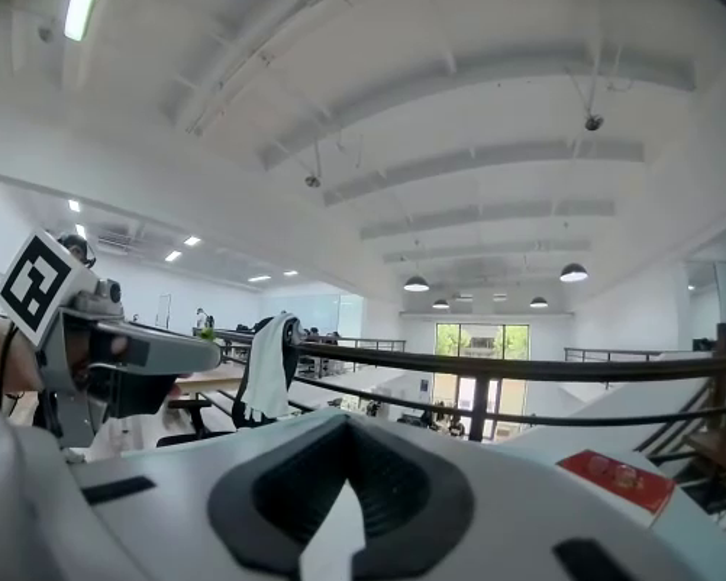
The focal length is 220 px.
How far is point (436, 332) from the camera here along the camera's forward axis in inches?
242.65

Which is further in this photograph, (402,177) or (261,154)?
(402,177)

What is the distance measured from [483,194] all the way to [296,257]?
3.51 m

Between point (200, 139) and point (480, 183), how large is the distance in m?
4.23

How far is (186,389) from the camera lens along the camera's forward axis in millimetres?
909

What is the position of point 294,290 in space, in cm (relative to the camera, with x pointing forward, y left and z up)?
(613.7, 195.4, 1.6)

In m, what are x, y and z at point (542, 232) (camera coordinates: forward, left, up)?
(4.066, -3.961, 1.354)

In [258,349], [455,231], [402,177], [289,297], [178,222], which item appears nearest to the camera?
[258,349]

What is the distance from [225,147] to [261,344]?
298.6cm

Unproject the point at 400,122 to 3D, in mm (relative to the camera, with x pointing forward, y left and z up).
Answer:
(2480, -490, 2175)

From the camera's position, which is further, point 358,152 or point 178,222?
point 358,152

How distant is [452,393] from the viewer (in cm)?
581.3

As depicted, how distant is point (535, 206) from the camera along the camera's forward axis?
11.631 ft

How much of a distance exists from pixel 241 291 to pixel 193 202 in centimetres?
445.4

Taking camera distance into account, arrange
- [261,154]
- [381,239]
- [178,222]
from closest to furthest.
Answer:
[178,222] < [261,154] < [381,239]

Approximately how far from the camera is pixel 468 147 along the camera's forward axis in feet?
9.01

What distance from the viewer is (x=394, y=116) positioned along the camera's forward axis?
2.39 metres

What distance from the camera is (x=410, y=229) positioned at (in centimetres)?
464.0

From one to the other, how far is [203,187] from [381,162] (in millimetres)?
2593

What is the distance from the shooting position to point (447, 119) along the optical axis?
235.7cm

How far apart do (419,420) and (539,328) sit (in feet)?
14.21

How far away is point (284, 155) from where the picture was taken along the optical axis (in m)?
2.81

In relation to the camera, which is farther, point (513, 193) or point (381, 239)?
point (381, 239)
